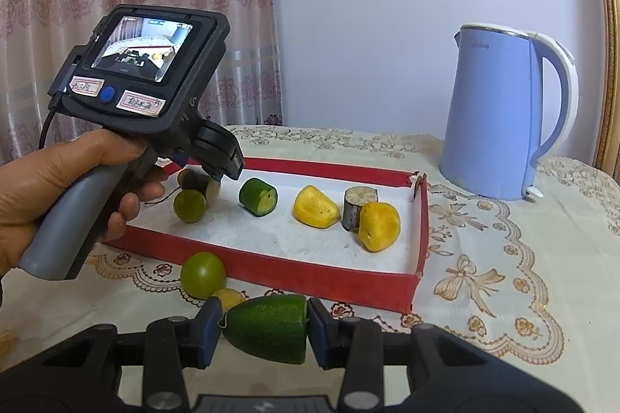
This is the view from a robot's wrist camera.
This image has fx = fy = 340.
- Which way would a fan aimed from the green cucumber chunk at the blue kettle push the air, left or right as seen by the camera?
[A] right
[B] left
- [A]
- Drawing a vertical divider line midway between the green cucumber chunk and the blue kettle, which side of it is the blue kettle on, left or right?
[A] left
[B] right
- [B]
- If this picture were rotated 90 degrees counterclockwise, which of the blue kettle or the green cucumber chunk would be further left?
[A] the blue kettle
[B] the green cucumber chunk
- [A]
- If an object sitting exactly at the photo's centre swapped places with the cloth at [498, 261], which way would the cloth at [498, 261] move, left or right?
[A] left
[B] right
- [A]
